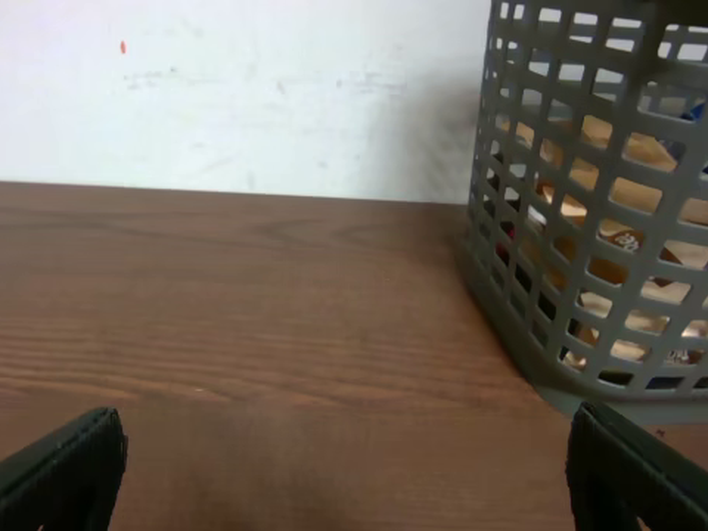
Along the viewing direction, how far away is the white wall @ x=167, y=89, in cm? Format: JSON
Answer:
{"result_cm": 53.9}
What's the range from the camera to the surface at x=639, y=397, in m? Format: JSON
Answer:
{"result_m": 0.314}
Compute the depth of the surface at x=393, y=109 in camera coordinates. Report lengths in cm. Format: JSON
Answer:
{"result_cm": 57.5}
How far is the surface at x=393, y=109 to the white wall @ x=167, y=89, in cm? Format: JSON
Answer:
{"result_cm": 26.5}
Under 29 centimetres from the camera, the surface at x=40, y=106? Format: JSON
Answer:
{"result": false}
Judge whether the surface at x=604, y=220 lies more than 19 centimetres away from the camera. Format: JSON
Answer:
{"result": true}
